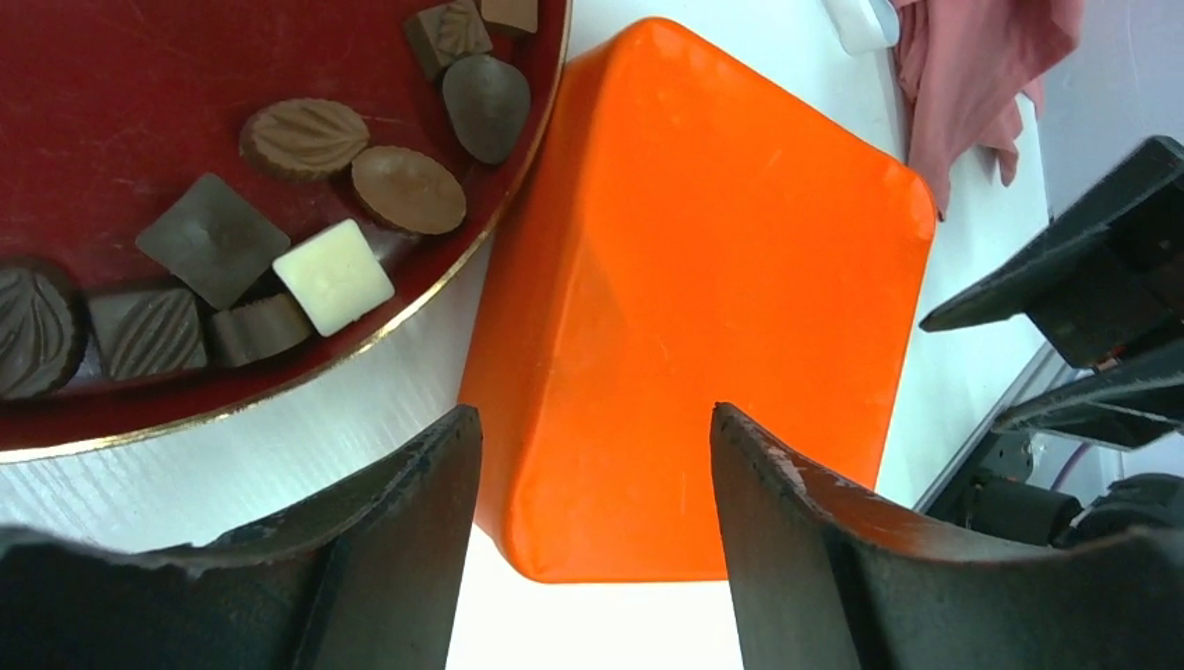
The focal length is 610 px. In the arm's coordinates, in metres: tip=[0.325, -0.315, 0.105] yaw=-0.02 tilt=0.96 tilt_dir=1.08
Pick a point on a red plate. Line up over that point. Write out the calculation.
Red plate: pixel (137, 77)
Going straight down, the gripper lands at: (517, 390)
Offset right in the image: about -0.093 m
Offset up in the image: about 0.089 m
Image right, in the arm's axes = (cos(yaw), sin(yaw)) = (cos(-0.02), sin(-0.02)) = (1.000, -0.020)
Image up, in the arm's axes = (-sin(yaw), cos(yaw)) = (0.020, 1.000)
Move = offset right * image right + offset up * image up = -0.093 * (1.000, -0.020) + 0.089 * (0.020, 1.000) = (-0.091, 0.091) m
Goal = tip + move = (0.325, -0.315) + (-0.091, 0.091) = (0.234, -0.224) m
Distance to move = sqrt((-0.091)^2 + 0.091^2) = 0.129 m
Lined up to begin with (within 0.02 m)? 0.129 >= 0.02, so no
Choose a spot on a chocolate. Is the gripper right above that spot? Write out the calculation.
Chocolate: pixel (211, 240)
Going straight down, the gripper lands at: (517, 390)
Offset right in the image: about -0.078 m
Offset up in the image: about 0.044 m
Image right, in the arm's axes = (cos(yaw), sin(yaw)) = (cos(-0.02), sin(-0.02)) = (1.000, -0.020)
Image up, in the arm's axes = (-sin(yaw), cos(yaw)) = (0.020, 1.000)
Move = offset right * image right + offset up * image up = -0.078 * (1.000, -0.020) + 0.044 * (0.020, 1.000) = (-0.077, 0.046) m
Goal = tip + move = (0.325, -0.315) + (-0.077, 0.046) = (0.248, -0.269) m
Distance to move = sqrt((-0.077)^2 + 0.046^2) = 0.090 m
Lined up (within 0.02 m)? 0.090 >= 0.02, so no
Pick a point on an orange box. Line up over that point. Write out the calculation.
Orange box: pixel (716, 231)
Going straight down, the gripper lands at: (517, 390)
Offset right in the image: about 0.073 m
Offset up in the image: about 0.051 m
Image right, in the arm's axes = (cos(yaw), sin(yaw)) = (cos(-0.02), sin(-0.02)) = (1.000, -0.020)
Image up, in the arm's axes = (-sin(yaw), cos(yaw)) = (0.020, 1.000)
Move = offset right * image right + offset up * image up = 0.073 * (1.000, -0.020) + 0.051 * (0.020, 1.000) = (0.074, 0.050) m
Goal = tip + move = (0.325, -0.315) + (0.074, 0.050) = (0.399, -0.265) m
Distance to move = sqrt(0.074^2 + 0.050^2) = 0.089 m
Lined up to begin with (within 0.02 m)? 0.089 >= 0.02, so no
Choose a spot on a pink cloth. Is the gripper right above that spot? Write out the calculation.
Pink cloth: pixel (980, 48)
Going straight down, the gripper lands at: (517, 390)
Offset right in the image: about 0.305 m
Offset up in the image: about 0.173 m
Image right, in the arm's axes = (cos(yaw), sin(yaw)) = (cos(-0.02), sin(-0.02)) = (1.000, -0.020)
Image up, in the arm's axes = (-sin(yaw), cos(yaw)) = (0.020, 1.000)
Move = offset right * image right + offset up * image up = 0.305 * (1.000, -0.020) + 0.173 * (0.020, 1.000) = (0.308, 0.167) m
Goal = tip + move = (0.325, -0.315) + (0.308, 0.167) = (0.633, -0.148) m
Distance to move = sqrt(0.308^2 + 0.167^2) = 0.350 m
Lined up (within 0.02 m)? 0.350 >= 0.02, so no
